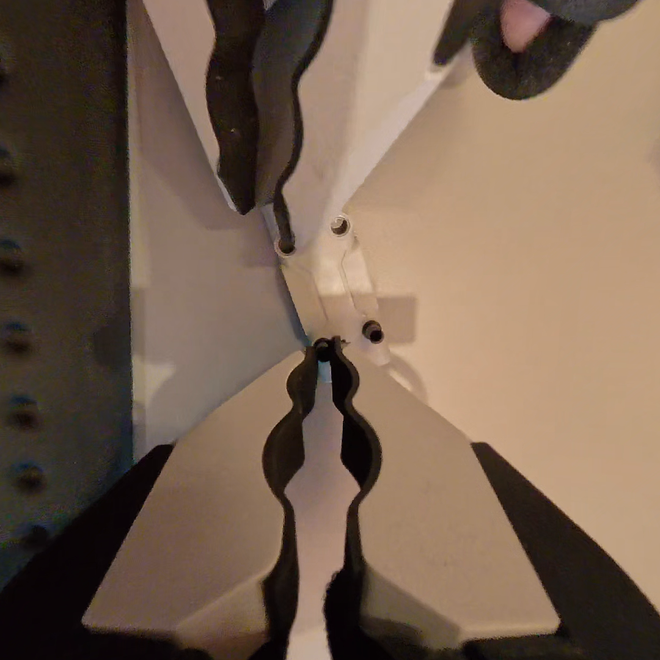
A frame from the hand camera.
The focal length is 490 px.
Operator: what is the distance from camera to the point at (324, 304) minus the distance to the point at (613, 651)
a: 6 cm b: 10 cm
Robot: b
Operator: Estimate the distance from the camera to the point at (33, 523).
a: 15 cm b: 29 cm
Robot: a
Operator: Let me check the distance from the point at (615, 140) to the point at (318, 521).
a: 40 cm b: 65 cm c: 25 cm d: 16 cm
Robot: d
Operator: Along the viewing direction, how far away is the point at (318, 521)?
a: 18 cm b: 9 cm
Robot: a
Operator: Work out how far the point at (33, 523) is from the point at (324, 304).
a: 7 cm b: 11 cm c: 19 cm
Robot: b
Operator: Tell me how far into the scene the point at (422, 236) sits, measured from the camera.
a: 16 cm b: 7 cm c: 3 cm d: 34 cm
Robot: a
Operator: How far from the point at (425, 151) is the point at (422, 236)?
a: 4 cm b: 2 cm c: 1 cm
Robot: b
